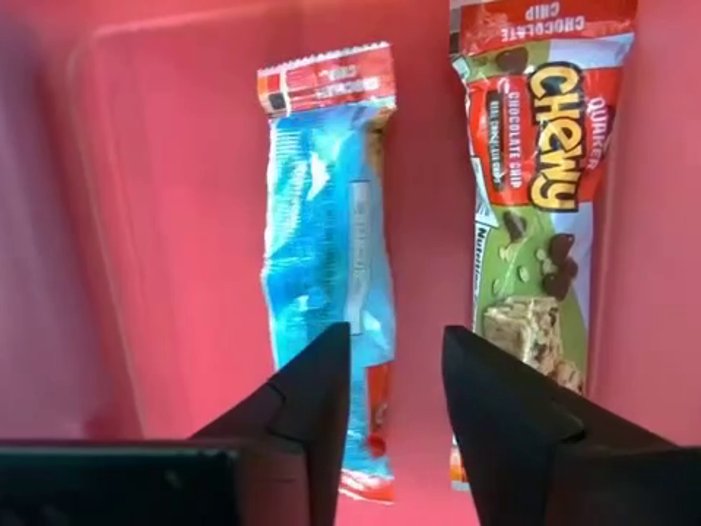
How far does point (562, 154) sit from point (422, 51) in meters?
0.047

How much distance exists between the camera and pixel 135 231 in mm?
174

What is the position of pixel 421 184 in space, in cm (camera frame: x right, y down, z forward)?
(2.0, -2.2, 13.6)

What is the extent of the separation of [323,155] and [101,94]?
0.096m

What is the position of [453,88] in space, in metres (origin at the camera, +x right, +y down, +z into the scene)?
(0.028, -0.047, 0.126)

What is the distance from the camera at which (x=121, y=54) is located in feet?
0.509

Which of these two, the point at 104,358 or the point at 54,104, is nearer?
the point at 54,104

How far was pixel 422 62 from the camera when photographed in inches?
5.00

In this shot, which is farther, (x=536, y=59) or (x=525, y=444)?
(x=536, y=59)

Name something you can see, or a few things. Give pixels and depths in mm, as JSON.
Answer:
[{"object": "green chocolate-chip bar", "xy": [535, 219], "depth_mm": 113}, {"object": "blue-wrapped bar", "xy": [326, 249], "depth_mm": 119}]

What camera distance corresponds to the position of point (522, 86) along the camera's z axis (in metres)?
0.108

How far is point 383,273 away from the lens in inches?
4.93

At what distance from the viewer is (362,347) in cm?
12.5

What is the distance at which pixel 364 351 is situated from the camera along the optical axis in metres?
0.125

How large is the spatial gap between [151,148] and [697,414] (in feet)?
0.624

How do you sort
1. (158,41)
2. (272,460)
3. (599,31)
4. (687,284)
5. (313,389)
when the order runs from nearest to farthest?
(272,460)
(313,389)
(599,31)
(687,284)
(158,41)

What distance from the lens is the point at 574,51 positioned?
104 mm

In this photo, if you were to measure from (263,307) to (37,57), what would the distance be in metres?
0.110
